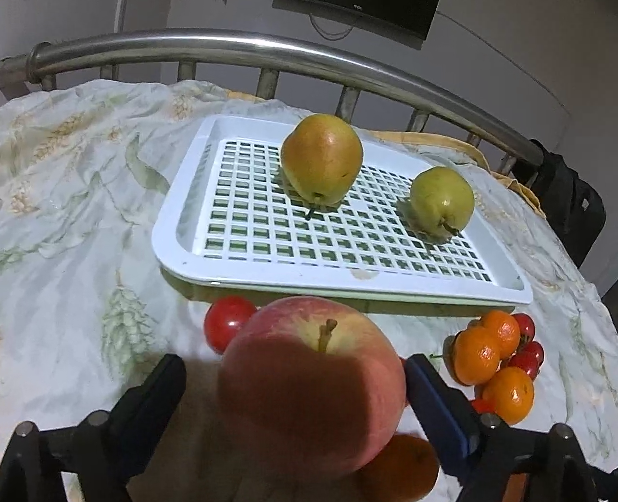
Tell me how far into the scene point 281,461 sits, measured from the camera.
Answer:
about 8 cm
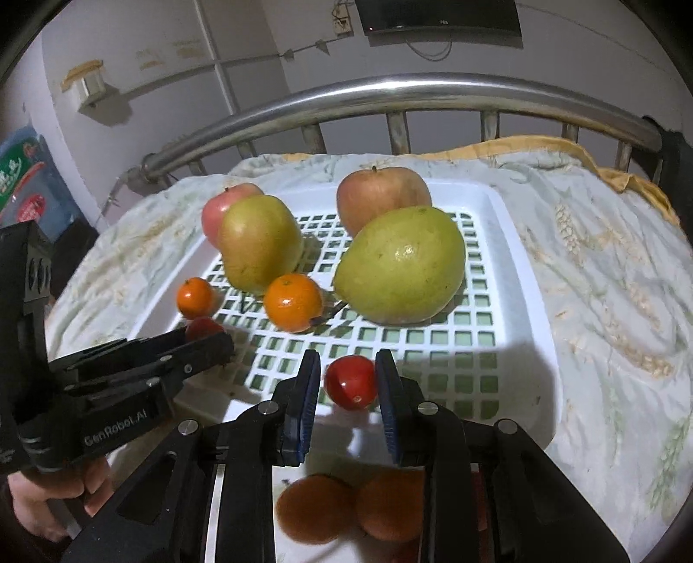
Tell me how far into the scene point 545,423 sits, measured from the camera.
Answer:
about 9 cm
